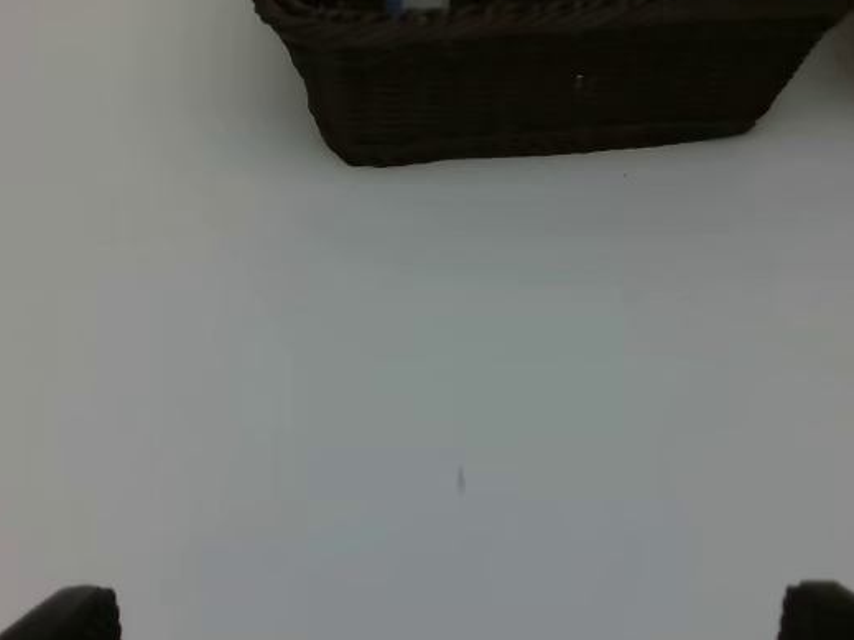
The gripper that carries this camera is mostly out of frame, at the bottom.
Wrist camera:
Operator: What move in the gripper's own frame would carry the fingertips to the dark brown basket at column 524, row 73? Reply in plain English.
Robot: 5 cm right, 2 cm up and 40 cm forward from the fingertips.
